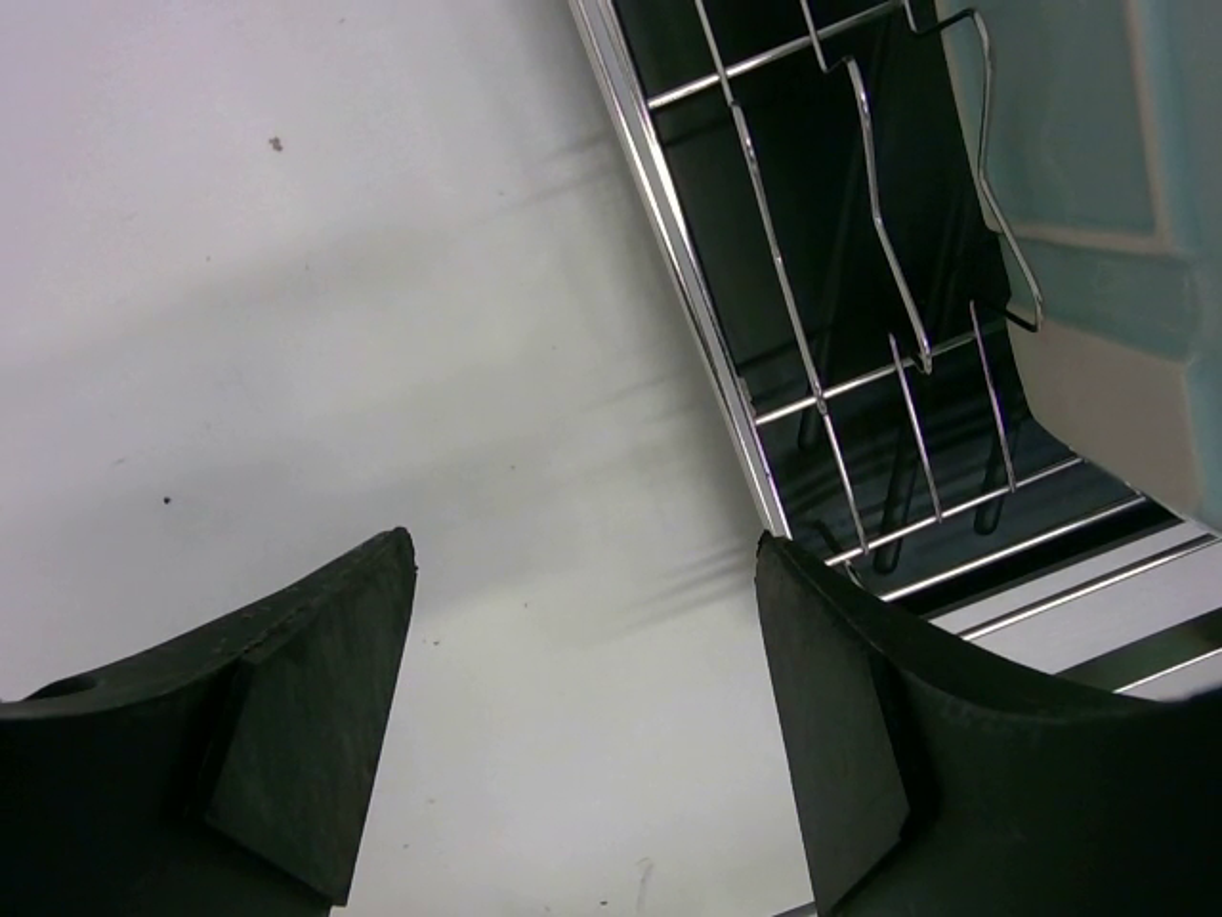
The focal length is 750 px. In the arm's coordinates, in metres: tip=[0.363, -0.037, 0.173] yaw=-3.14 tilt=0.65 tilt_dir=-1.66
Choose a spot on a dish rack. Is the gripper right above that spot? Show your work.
Dish rack: at (791, 134)
Going straight down, the gripper lands at: (573, 415)
Error right in the image ≈ 0.079 m
Error up in the image ≈ 0.105 m
Image right, in the arm's axes = (cos(yaw), sin(yaw)) = (cos(-3.14), sin(-3.14)) = (-1.000, -0.002)
Image up, in the arm's axes = (-sin(yaw), cos(yaw)) = (0.002, -1.000)
Move = error right · image right + error up · image up = 0.079 · (-1.000, -0.002) + 0.105 · (0.002, -1.000) = (-0.079, -0.105) m
Goal = tip + move = (0.363, -0.037) + (-0.079, -0.105) = (0.284, -0.142) m
Length of the move = √((-0.079)² + (-0.105)²) = 0.131 m
Lined up (within 0.02 m)? 0.131 ≥ 0.02, so no
